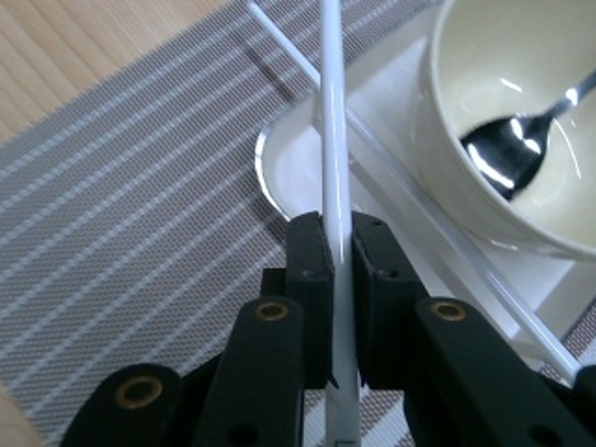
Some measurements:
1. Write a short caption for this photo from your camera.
Gripper holding a slender stick over tableware
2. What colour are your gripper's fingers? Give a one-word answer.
Black
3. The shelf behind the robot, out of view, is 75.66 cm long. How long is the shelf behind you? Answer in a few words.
75.66 cm
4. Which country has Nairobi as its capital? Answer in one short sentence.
Nairobi is the capital of Kenya.
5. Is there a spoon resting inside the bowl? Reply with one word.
Yes
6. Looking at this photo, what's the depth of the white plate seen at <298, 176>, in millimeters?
approx. 188 mm
